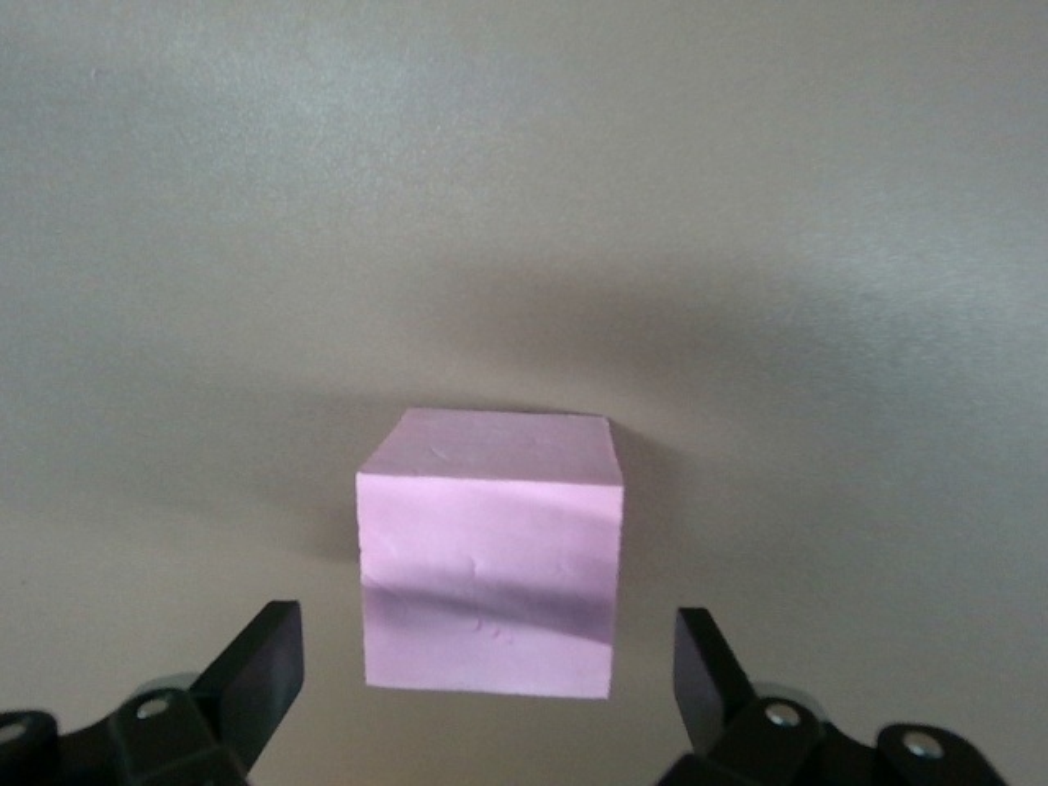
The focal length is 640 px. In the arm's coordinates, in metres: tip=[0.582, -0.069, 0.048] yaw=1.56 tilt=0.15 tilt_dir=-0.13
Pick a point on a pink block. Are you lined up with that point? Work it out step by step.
Pink block: pixel (488, 511)
Where the gripper would land: (489, 640)
Error right in the picture ≈ 0.001 m
Error up in the picture ≈ 0.037 m
Picture right, in the arm's axes = (cos(yaw), sin(yaw)) = (cos(1.56), sin(1.56)) = (0.011, 1.000)
Picture up, in the arm's axes = (-sin(yaw), cos(yaw)) = (-1.000, 0.011)
Move = error right * picture right + error up * picture up = 0.001 * (0.011, 1.000) + 0.037 * (-1.000, 0.011) = (-0.037, 0.001) m
New position = tip + move = (0.582, -0.069) + (-0.037, 0.001) = (0.545, -0.068) m
Distance to move = sqrt((-0.037)^2 + 0.001^2) = 0.037 m
Lined up (within 0.02 m)? 0.037 >= 0.02, so no
